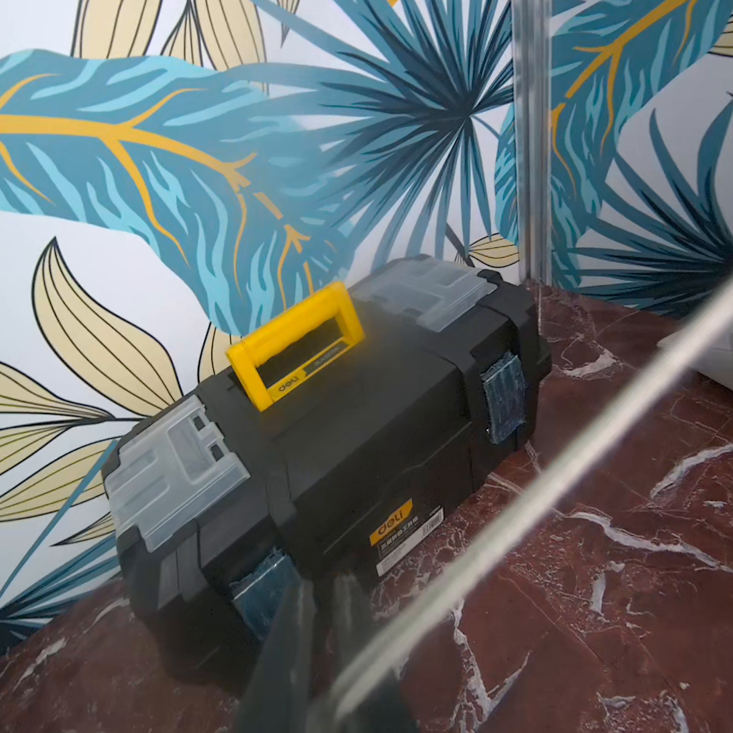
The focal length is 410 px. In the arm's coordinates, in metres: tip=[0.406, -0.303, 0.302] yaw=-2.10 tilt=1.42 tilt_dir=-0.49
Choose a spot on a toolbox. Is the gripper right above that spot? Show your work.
Toolbox: pixel (319, 454)
Spot straight below the gripper: below the image
Gap right in the image ≈ -0.036 m
Gap up in the image ≈ 0.163 m
Image right, in the arm's axes = (cos(yaw), sin(yaw)) = (cos(-2.10), sin(-2.10)) = (-0.505, -0.863)
Image up, in the arm's axes = (-sin(yaw), cos(yaw)) = (0.863, -0.505)
Move = gap right · image right + gap up · image up = -0.036 · (-0.505, -0.863) + 0.163 · (0.863, -0.505) = (0.159, -0.051) m
New position = tip + move = (0.406, -0.303) + (0.159, -0.051) = (0.565, -0.354) m
Length of the move = √(0.159² + (-0.051)²) = 0.167 m
Lined up (within 0.02 m)? 0.167 ≥ 0.02, so no
